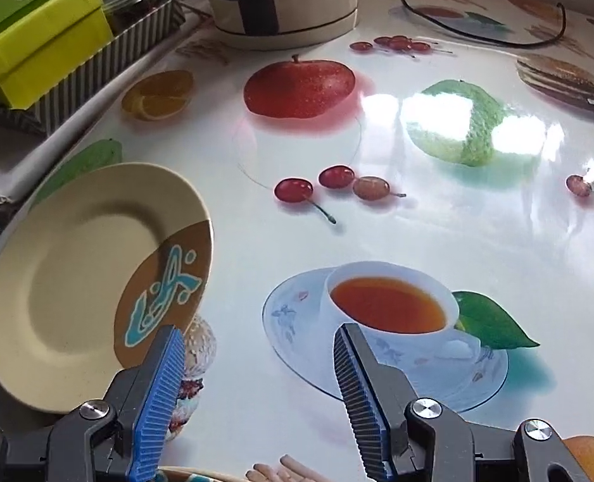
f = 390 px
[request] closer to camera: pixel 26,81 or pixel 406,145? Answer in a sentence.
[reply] That would be pixel 406,145.
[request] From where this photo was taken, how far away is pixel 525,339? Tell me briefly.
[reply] 147 millimetres or so.
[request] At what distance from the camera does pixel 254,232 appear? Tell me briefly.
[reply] Roughly 199 millimetres.
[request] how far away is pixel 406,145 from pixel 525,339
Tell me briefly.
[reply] Approximately 130 millimetres.
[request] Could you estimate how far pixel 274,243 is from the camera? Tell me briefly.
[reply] Close to 193 millimetres.
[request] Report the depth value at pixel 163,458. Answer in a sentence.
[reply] It's about 138 millimetres away.
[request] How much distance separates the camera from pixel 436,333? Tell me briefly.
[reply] Approximately 156 millimetres.
